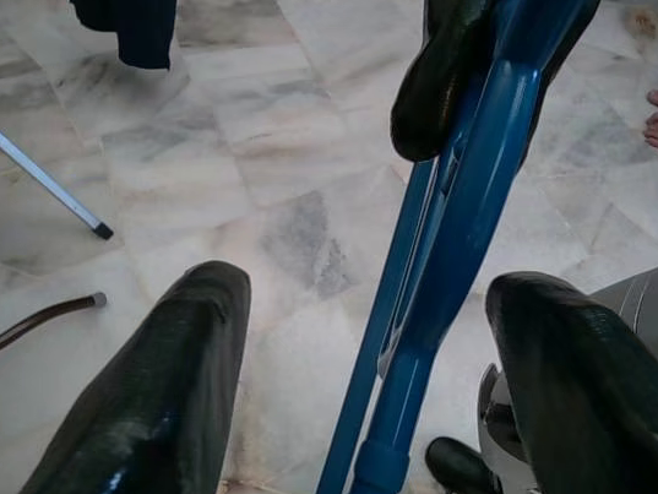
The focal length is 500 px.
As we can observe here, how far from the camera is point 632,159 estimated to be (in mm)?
1065

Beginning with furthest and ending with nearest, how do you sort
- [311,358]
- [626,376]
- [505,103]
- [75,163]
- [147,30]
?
[75,163]
[147,30]
[311,358]
[505,103]
[626,376]

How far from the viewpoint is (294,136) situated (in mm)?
1150

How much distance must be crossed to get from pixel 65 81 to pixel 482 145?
148.8 cm

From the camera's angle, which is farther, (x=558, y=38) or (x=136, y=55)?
(x=136, y=55)

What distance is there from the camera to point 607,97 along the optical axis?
117.5 cm

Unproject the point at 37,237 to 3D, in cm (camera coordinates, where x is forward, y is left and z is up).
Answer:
(102.2, 59.9, 2.0)

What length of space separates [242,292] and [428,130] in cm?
5.4

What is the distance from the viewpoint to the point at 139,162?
1131 millimetres

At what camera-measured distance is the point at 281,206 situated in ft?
3.405

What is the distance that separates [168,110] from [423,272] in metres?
1.253

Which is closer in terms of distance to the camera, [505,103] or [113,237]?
[505,103]

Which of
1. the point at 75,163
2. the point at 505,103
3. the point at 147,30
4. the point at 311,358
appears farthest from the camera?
the point at 75,163

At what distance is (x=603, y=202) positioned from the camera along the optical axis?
3.308ft

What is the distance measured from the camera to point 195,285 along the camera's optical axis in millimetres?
79

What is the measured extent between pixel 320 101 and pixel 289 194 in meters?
0.299

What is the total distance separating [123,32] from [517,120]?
1.087 metres

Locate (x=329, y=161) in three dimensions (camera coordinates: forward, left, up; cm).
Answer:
(110.2, -0.1, 18.9)

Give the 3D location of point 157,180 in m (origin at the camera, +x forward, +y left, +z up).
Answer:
(1.094, 0.376, 0.145)

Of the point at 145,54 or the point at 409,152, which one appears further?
the point at 145,54

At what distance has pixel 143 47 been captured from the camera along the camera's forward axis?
101.5 centimetres

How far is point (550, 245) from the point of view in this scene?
0.959 meters

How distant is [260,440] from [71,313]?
43.4 centimetres
